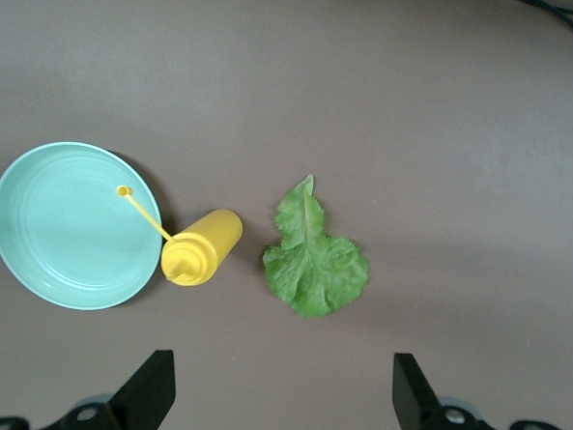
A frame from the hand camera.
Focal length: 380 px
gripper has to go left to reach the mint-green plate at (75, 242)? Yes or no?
Yes.
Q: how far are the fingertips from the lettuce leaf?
11.3 in.
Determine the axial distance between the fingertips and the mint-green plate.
11.5 in.
